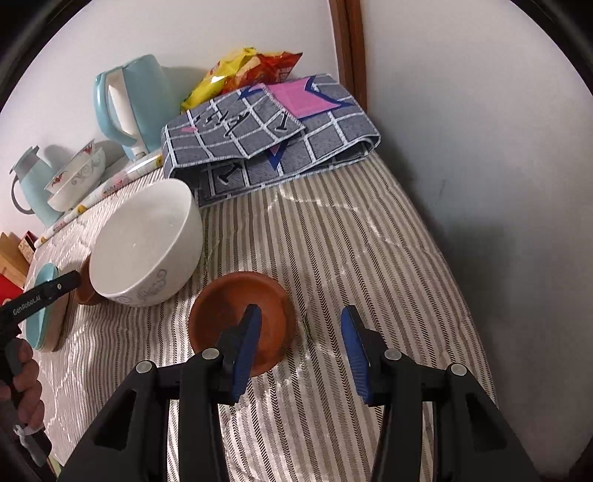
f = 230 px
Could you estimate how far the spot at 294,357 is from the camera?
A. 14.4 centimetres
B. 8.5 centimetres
A. 14.4 centimetres
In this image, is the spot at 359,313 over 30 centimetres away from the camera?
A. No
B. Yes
A. No
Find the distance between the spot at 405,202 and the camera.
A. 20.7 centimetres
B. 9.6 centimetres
A. 20.7 centimetres
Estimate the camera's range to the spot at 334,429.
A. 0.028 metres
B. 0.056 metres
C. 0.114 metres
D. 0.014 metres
C. 0.114 metres
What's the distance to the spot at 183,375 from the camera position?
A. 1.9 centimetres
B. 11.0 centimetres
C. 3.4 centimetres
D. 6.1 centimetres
D. 6.1 centimetres
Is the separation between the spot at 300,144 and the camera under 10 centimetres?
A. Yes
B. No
B. No
